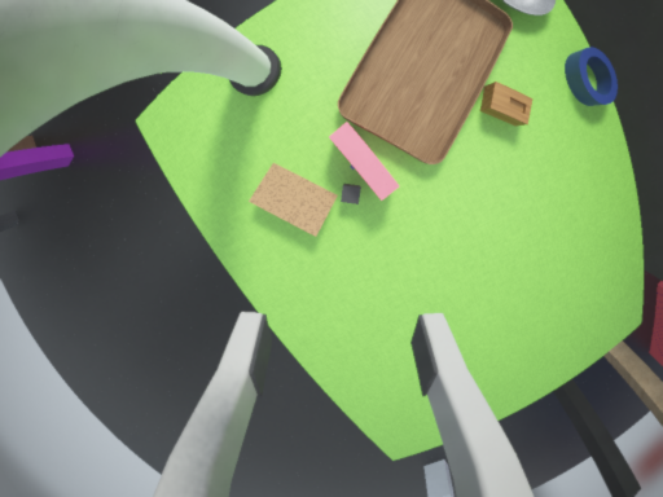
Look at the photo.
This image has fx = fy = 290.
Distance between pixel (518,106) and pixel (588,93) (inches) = 6.7
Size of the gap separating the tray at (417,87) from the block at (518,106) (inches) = 0.4
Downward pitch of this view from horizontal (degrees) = 70
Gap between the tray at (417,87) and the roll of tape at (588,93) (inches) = 5.5
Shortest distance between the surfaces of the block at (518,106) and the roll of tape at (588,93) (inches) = 5.2
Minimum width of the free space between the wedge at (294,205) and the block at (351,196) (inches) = 0.3
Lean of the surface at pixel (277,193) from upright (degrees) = 56
